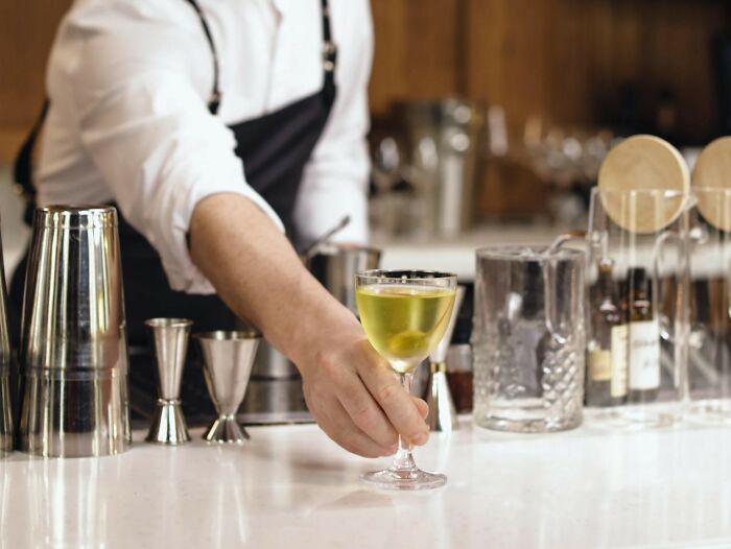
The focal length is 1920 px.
Q: how wide would u say the stainless steel cocktail shaker at pixel (74, 335) is
Give it in m.
A: 0.07
Q: how wide would u say the wooden round lid at pixel (643, 176) is
Give it in m.
A: 0.08
Q: Roughly how long would you say the clear drinking glass at pixel (405, 345) is in m?
A: 0.15
Q: Next: overall length of the stainless steel cocktail shaker at pixel (74, 335). Give it in m.
A: 0.18
Q: Estimate the physical length of the glass bottle at pixel (606, 343) from the picture. Give it in m.
A: 0.12
